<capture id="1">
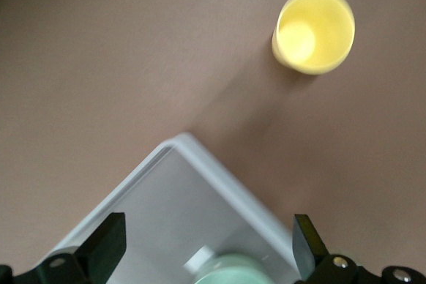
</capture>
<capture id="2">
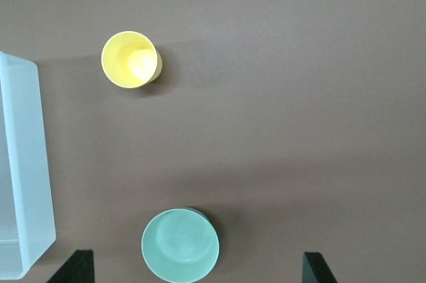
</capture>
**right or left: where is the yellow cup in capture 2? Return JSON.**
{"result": "left"}

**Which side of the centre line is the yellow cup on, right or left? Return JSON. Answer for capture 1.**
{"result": "right"}

